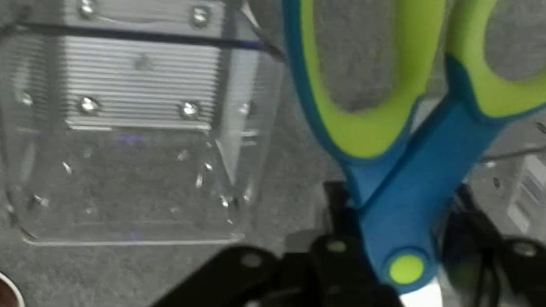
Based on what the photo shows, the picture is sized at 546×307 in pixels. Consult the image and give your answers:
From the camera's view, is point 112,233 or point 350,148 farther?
point 112,233

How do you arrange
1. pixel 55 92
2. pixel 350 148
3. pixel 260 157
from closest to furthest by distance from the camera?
pixel 350 148, pixel 55 92, pixel 260 157

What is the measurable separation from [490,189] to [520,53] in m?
0.082

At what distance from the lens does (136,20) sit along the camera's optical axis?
27.6 cm

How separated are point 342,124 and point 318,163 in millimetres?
210

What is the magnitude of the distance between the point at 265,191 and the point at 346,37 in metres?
0.110

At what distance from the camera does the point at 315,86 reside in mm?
138

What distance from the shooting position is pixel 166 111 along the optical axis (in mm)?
311

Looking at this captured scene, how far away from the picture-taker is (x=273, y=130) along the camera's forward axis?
33.3cm

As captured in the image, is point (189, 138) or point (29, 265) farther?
point (29, 265)

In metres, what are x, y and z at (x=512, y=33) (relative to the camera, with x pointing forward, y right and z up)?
(0.316, 0.132, 0.066)

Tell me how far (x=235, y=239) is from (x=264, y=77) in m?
0.119

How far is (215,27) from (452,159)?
0.550 ft

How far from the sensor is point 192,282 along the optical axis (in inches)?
4.41

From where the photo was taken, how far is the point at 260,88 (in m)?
0.311

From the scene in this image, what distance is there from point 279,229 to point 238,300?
0.901 feet

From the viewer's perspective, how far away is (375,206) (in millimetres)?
150

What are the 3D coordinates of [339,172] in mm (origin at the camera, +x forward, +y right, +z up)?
(358, 41, -12)

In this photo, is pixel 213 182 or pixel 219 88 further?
pixel 213 182

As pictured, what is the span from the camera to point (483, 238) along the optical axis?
5.36 inches

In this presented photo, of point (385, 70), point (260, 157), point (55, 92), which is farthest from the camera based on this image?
point (260, 157)

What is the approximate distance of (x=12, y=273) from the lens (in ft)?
1.195

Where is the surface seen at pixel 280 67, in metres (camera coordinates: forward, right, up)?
(0.302, 0.004, 0.045)
